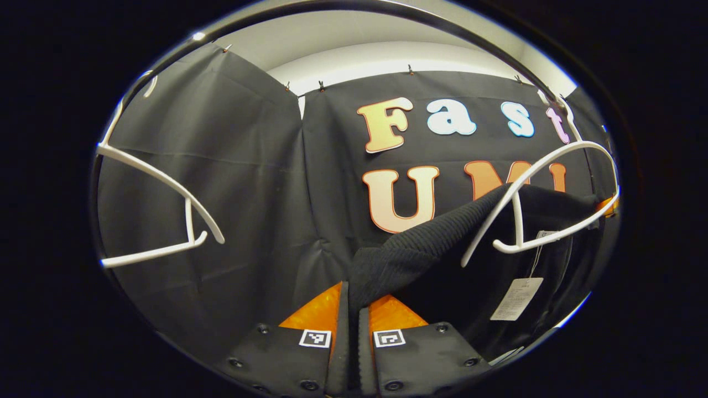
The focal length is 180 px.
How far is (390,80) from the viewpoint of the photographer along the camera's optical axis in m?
0.803

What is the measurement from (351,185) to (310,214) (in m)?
0.244

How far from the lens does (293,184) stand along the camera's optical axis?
743 mm

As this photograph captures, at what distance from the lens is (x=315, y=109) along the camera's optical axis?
929mm

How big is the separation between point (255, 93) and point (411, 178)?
848mm

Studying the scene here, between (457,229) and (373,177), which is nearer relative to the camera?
(457,229)

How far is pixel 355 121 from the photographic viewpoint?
0.826 m

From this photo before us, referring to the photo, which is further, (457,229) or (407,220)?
(407,220)

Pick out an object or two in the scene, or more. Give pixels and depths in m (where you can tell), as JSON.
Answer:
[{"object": "white hanger", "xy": [547, 193]}, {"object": "black knit garment", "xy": [420, 243], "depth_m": 0.116}]

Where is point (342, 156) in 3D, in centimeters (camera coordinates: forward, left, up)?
(83.9, 5.4, 25.3)

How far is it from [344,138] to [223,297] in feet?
2.950

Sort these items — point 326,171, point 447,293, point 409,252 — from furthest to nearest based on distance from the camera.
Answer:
point 326,171 → point 447,293 → point 409,252

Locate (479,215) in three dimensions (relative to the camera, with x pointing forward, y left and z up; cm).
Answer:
(12.4, -10.8, -1.3)

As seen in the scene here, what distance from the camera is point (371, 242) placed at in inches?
29.53

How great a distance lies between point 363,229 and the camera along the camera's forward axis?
772mm

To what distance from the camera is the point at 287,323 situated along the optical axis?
6.9 cm

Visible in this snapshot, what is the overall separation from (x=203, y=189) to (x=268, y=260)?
0.346 m

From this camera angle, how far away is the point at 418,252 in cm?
11.1
